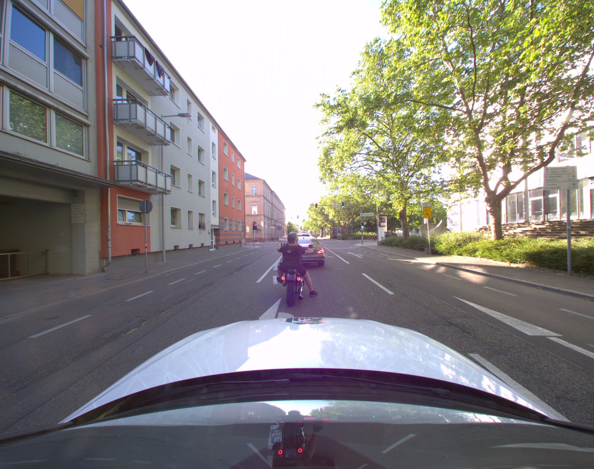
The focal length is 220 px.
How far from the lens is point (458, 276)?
7.82 meters

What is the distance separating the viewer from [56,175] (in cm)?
734

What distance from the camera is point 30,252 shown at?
8.98 m

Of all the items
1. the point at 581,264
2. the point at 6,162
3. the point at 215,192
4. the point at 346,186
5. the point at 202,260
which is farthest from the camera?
the point at 346,186

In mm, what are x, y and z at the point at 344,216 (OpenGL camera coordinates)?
(10879, 4159, -56256)

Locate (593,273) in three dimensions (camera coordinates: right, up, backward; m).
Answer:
(9.01, -1.21, -6.84)

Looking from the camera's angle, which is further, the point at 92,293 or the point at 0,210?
the point at 0,210

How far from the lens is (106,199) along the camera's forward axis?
9.58 m

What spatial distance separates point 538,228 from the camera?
1569cm

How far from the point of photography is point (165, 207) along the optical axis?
1369 cm

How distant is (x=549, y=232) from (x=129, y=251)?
24.8m

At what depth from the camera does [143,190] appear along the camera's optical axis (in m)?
11.4

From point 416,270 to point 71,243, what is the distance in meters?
14.1

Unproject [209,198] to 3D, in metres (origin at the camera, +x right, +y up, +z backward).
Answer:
(-8.27, 3.08, -20.10)

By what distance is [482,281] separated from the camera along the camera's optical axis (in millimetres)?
7173

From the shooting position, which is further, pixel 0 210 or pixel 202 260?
pixel 202 260

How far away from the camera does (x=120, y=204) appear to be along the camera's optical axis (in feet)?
35.2

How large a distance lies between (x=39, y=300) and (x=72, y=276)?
3522 mm

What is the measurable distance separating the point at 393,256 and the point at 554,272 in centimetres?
773

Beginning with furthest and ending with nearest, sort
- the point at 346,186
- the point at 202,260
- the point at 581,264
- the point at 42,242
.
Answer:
1. the point at 346,186
2. the point at 202,260
3. the point at 42,242
4. the point at 581,264

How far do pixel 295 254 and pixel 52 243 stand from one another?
35.5 ft

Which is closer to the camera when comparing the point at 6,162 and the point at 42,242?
the point at 6,162

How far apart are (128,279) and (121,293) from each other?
253cm
